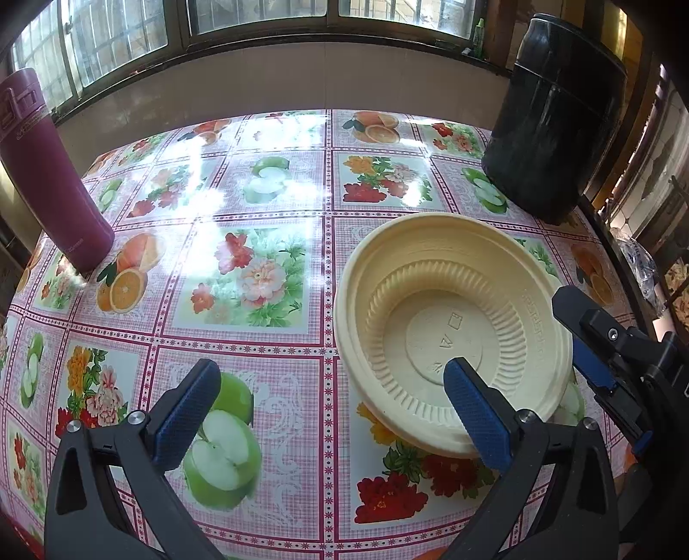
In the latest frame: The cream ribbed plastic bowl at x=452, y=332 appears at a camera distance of 16.2 centimeters.
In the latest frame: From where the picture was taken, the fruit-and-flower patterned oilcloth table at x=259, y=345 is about 15.9 centimeters away.
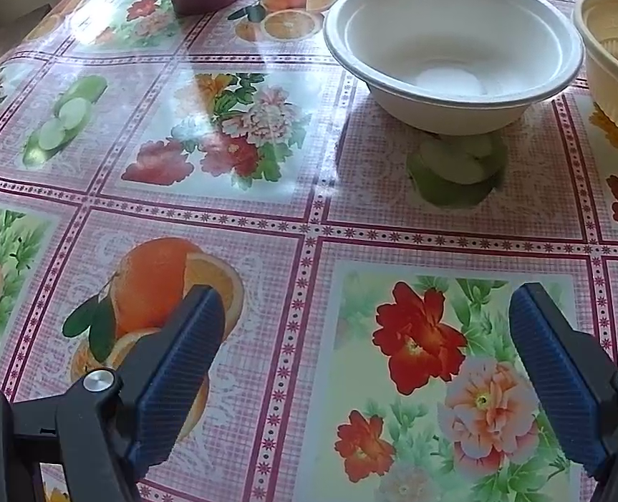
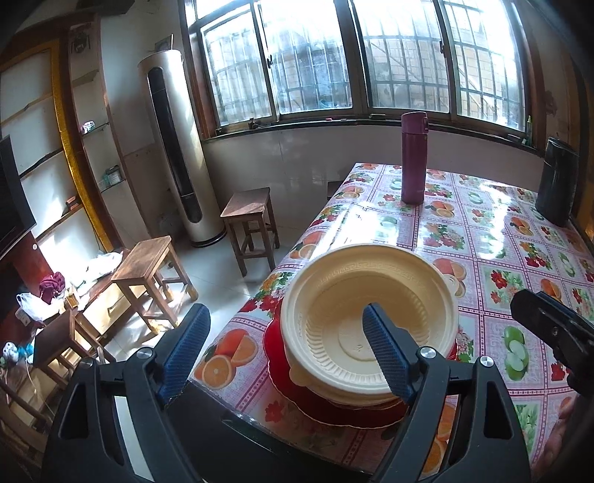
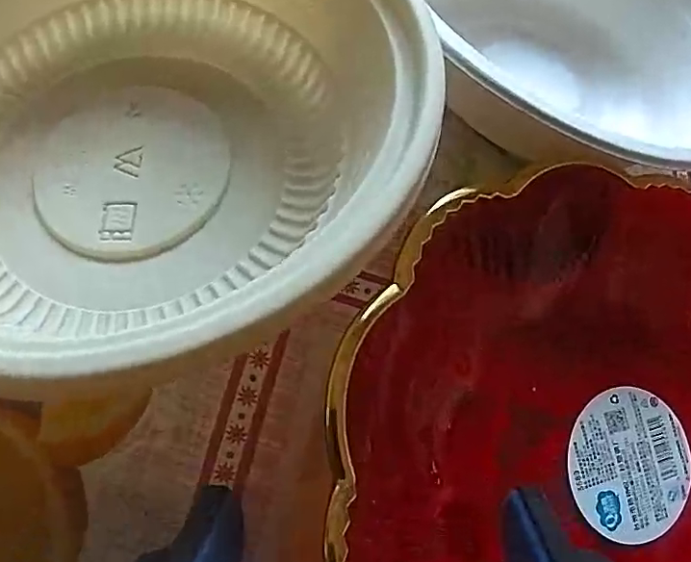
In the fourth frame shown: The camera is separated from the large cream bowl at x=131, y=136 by 15.5 centimeters.
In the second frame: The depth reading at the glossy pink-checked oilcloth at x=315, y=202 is 19.5 centimeters.
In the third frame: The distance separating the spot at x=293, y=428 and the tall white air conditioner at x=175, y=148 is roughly 180.4 centimeters.
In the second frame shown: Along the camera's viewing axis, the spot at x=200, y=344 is 10.6 centimeters out.
